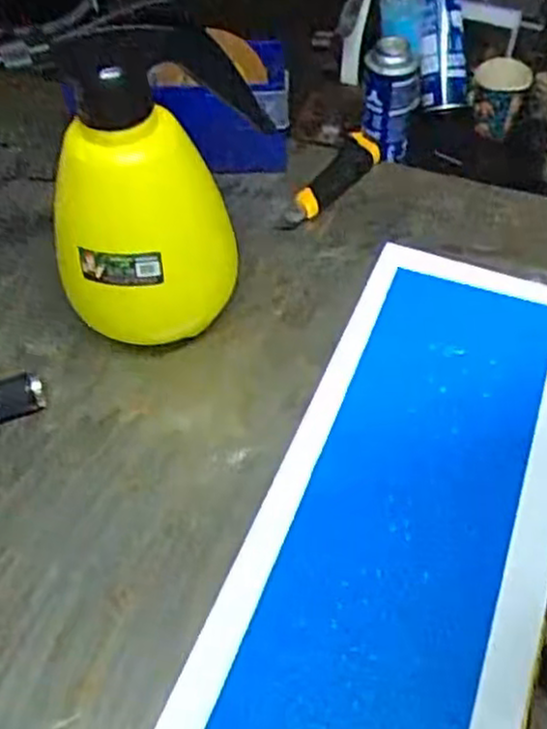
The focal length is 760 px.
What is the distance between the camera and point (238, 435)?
598 mm

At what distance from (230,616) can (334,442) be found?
150mm

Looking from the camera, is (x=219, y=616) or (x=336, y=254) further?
(x=336, y=254)

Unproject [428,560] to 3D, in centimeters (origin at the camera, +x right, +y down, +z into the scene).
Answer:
(10.4, 13.1, 51.1)

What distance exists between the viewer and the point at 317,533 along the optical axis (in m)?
0.531

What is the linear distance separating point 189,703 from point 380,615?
12.9 centimetres

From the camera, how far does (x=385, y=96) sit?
3.189 ft

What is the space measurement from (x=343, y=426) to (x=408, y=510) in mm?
86

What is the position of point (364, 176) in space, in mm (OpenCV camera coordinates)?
(93, -191, 771)

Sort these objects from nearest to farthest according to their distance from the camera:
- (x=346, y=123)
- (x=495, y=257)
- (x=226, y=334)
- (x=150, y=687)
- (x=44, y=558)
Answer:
(x=150, y=687)
(x=44, y=558)
(x=226, y=334)
(x=495, y=257)
(x=346, y=123)

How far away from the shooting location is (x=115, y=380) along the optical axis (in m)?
0.632

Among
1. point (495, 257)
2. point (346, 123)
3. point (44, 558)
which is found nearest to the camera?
point (44, 558)

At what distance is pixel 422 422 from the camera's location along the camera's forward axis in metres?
0.590

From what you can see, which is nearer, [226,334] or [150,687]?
[150,687]

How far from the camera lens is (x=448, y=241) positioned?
0.723 m

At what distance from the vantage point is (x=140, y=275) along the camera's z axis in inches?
21.62

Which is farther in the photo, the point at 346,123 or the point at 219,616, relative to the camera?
the point at 346,123

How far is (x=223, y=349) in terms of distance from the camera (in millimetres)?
636

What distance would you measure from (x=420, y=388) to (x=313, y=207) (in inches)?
8.80

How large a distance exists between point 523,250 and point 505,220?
1.37 inches

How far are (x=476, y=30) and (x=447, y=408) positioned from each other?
76.4 cm

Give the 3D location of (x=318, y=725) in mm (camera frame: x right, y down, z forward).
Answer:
(27, 215, 459)

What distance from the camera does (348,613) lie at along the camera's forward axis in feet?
1.627
